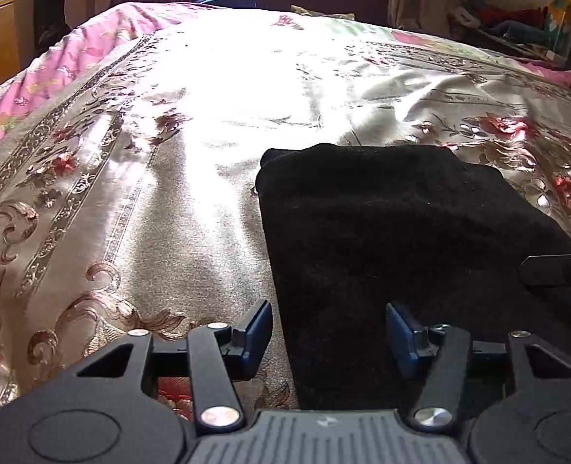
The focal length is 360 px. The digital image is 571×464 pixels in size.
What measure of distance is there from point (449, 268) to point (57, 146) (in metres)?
0.350

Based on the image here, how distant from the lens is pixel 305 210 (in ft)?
0.728

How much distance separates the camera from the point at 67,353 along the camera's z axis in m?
0.153

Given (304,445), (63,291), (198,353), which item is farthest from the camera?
(63,291)

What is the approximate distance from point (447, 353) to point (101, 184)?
262 millimetres

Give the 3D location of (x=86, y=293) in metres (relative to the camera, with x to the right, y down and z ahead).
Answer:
(-0.113, 0.034, 0.181)

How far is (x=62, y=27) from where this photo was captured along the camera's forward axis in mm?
1495

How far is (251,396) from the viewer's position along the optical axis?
0.152 meters

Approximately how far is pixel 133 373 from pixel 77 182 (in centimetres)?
23.5

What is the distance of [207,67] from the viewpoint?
47.6 centimetres

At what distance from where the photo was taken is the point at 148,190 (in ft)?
0.832

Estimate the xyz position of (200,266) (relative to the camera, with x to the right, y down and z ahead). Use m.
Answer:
(-0.049, 0.020, 0.203)

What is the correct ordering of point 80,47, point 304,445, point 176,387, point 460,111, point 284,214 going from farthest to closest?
1. point 80,47
2. point 460,111
3. point 284,214
4. point 176,387
5. point 304,445

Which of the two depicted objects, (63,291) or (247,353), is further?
(63,291)

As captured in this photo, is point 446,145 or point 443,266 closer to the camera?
point 443,266

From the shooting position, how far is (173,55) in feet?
1.740

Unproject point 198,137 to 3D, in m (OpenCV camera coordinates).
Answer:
(-0.079, -0.083, 0.312)

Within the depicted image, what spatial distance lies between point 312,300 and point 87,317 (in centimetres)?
12.1

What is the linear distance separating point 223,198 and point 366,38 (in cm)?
71.8

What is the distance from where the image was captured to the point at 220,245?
216 millimetres

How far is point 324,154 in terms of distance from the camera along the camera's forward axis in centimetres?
25.4

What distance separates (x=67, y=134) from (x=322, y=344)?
0.323m

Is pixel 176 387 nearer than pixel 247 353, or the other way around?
pixel 247 353
